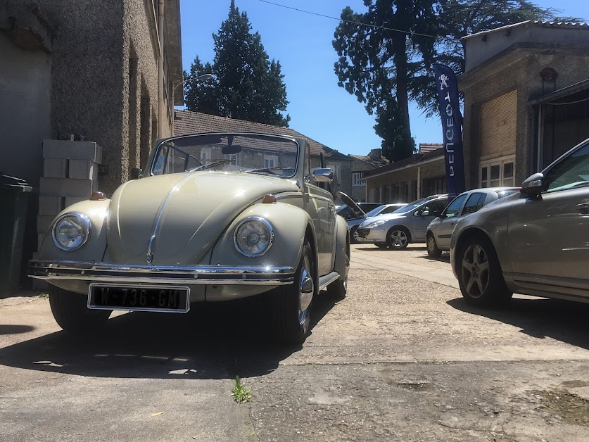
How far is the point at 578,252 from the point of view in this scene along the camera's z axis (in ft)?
13.6

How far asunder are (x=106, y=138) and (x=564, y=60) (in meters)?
13.1

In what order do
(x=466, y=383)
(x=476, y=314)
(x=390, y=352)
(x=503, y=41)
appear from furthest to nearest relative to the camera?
(x=503, y=41), (x=476, y=314), (x=390, y=352), (x=466, y=383)

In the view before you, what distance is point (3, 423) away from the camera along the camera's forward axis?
8.03 ft

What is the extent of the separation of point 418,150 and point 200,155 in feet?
108

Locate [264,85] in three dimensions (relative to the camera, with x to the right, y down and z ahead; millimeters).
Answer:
(-2734, -12241, 51156)

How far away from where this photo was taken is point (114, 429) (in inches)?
94.1

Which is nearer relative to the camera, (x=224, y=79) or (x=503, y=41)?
(x=503, y=41)

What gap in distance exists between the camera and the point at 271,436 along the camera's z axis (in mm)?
2350

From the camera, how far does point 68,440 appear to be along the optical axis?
2273 millimetres

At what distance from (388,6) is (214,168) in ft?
119

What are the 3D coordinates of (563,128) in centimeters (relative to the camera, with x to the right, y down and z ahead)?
(720, -248, 1517)

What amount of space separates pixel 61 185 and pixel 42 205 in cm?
30

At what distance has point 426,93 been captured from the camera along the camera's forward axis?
3853 centimetres

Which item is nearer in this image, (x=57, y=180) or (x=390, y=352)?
(x=390, y=352)

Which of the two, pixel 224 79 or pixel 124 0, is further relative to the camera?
pixel 224 79

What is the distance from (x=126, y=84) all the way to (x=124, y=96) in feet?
0.70

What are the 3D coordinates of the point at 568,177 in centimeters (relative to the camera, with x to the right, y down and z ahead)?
(222, -36, 458)

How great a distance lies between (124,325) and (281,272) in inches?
72.4

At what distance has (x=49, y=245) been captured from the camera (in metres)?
3.67

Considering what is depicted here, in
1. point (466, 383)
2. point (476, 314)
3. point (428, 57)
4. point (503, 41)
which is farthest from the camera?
point (428, 57)

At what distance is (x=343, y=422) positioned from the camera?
2.49 meters

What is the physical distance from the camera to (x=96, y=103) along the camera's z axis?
6871 mm
